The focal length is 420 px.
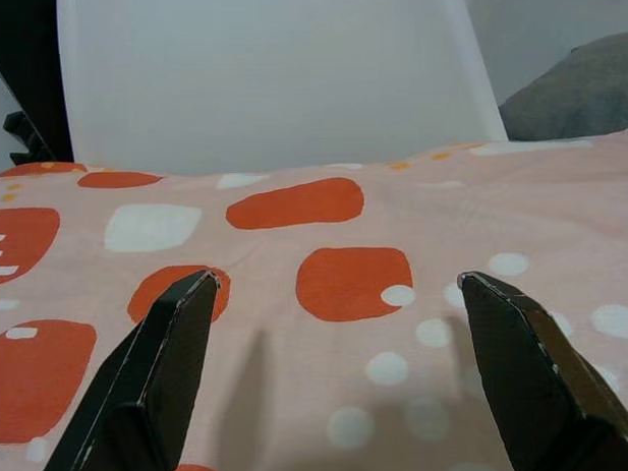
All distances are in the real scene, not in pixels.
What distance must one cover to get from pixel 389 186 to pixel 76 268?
16.0 cm

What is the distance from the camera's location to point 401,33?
0.35m

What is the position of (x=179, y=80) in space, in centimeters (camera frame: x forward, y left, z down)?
(36.4, 11.8, -13.7)

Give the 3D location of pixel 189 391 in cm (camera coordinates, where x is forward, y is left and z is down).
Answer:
(8.7, 2.6, 3.3)

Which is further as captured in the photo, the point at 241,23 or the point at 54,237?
the point at 241,23

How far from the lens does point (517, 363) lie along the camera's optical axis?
82 mm

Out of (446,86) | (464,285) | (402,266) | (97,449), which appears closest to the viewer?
(97,449)

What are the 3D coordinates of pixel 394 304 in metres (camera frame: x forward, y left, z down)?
(0.165, -0.032, 0.027)

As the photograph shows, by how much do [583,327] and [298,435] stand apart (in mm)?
103

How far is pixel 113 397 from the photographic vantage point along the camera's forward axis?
0.219ft

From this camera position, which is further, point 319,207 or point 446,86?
point 446,86

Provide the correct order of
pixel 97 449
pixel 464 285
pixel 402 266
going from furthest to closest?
pixel 402 266 > pixel 464 285 > pixel 97 449

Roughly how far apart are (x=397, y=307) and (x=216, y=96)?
0.942ft

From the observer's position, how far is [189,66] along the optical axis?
0.36 meters

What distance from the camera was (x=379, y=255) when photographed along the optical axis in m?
0.18

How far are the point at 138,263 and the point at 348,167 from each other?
127 millimetres

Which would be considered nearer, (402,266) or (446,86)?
(402,266)

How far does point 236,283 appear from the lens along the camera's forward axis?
18.3 centimetres

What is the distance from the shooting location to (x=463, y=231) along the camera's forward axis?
0.602 feet

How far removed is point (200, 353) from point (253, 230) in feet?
0.38

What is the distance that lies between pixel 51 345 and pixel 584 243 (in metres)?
0.22

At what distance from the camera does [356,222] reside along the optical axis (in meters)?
0.20

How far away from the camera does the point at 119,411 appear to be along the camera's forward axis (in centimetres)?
6.6
